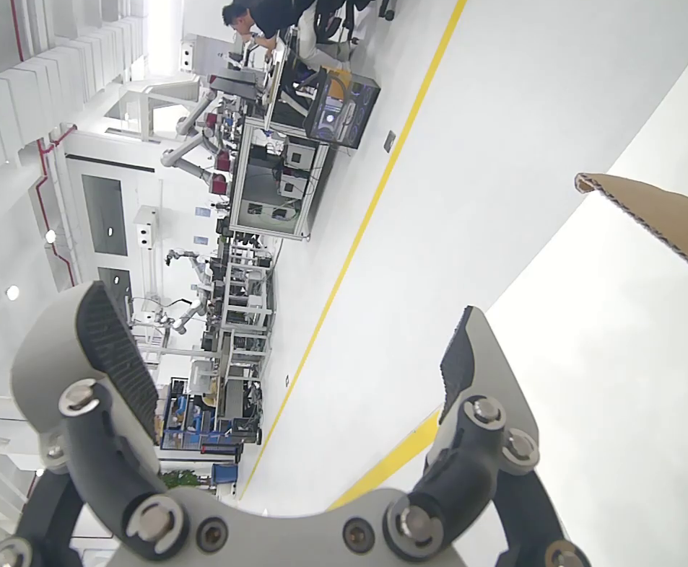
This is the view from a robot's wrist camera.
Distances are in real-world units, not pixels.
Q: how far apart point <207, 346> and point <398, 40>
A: 528.1 cm.
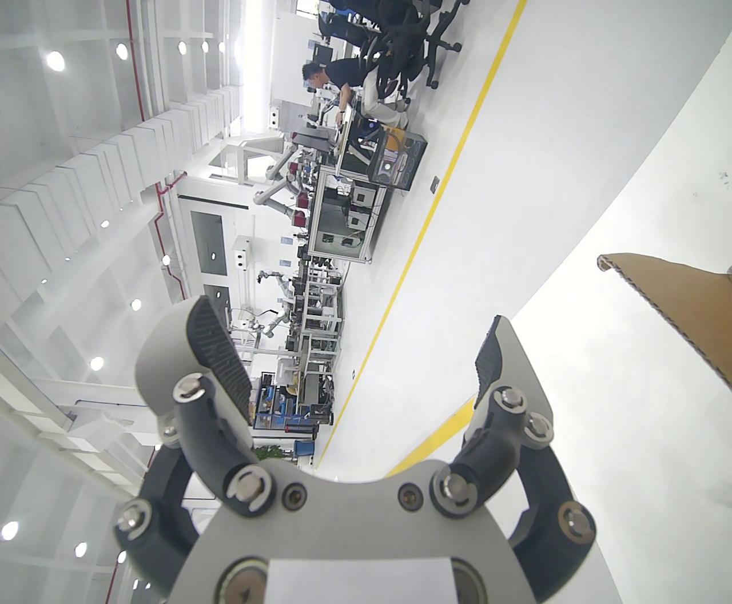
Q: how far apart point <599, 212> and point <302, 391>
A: 537.9 cm.
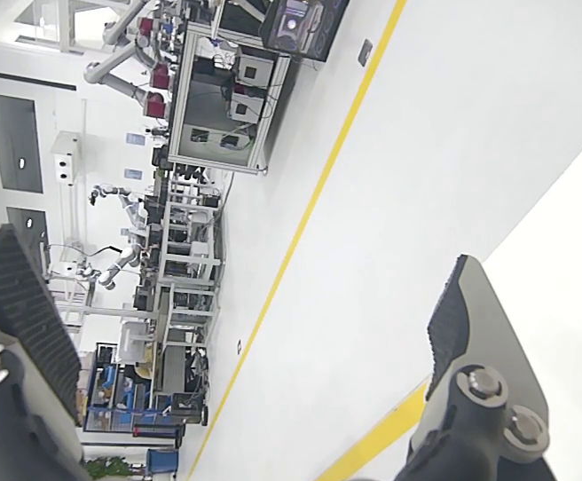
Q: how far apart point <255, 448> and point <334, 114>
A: 246.0 cm.
